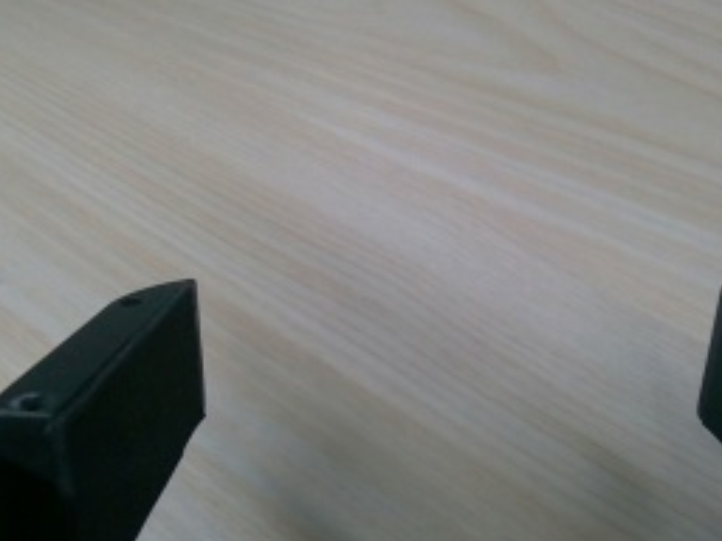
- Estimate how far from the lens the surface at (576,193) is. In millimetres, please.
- 145 millimetres
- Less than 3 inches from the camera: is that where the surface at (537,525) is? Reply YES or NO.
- NO
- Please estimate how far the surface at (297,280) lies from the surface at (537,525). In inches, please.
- 2.8 inches
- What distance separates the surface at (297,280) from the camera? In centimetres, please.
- 13.9 centimetres
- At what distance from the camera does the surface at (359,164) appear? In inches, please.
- 6.1 inches
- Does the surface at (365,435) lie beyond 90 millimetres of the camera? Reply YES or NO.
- YES
